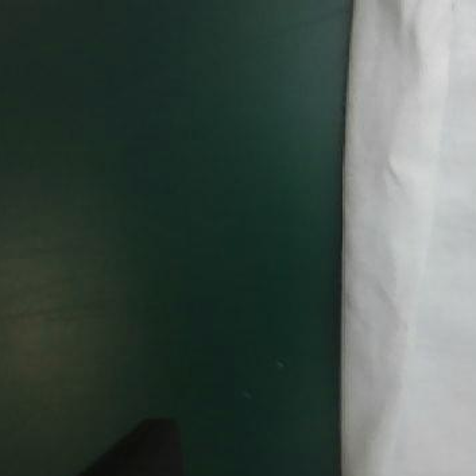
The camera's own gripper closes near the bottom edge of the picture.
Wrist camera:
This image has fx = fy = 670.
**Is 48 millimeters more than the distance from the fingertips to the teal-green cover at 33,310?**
Nope.

